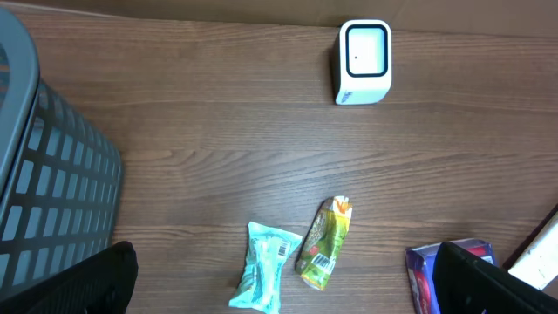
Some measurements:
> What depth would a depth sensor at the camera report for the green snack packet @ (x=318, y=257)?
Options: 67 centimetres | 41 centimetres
41 centimetres
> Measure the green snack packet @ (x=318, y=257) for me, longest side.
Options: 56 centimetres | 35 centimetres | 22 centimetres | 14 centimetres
14 centimetres
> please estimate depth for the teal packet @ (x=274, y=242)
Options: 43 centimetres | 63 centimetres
43 centimetres
